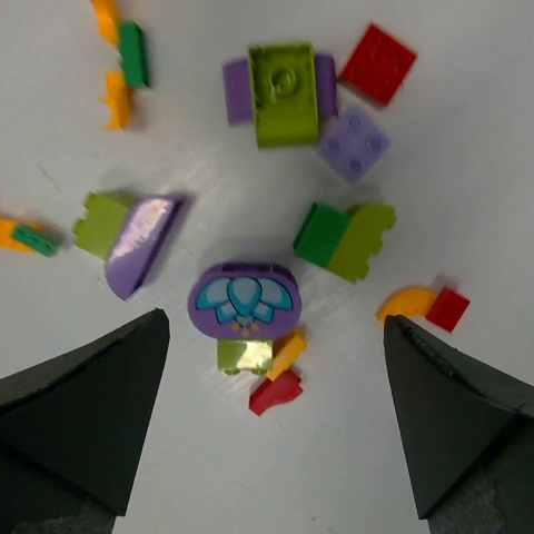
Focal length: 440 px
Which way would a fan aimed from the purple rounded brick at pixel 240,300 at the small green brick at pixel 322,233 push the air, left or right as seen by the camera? Right
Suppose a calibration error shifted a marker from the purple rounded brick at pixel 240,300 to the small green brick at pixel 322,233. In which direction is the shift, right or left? Right
